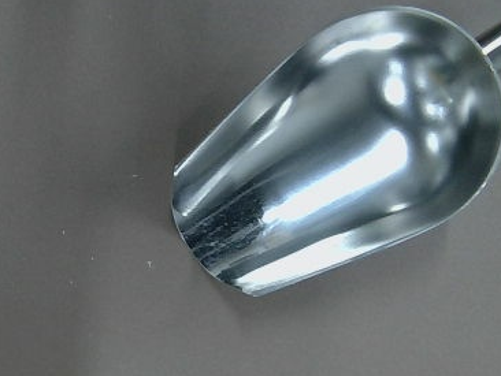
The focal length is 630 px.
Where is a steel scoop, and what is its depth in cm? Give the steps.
Position in the image: (344, 156)
Endpoints: (359, 15), (439, 224)
Apparent span = √((439 - 359)² + (224 - 15)²) = 224 px
Real span ≈ 9.5 cm
Distance = focal length × real span / apparent span = 630 × 9.5 / 224 = 26.7 cm
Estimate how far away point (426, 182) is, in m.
0.280
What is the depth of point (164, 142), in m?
0.303
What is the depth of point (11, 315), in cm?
30.0
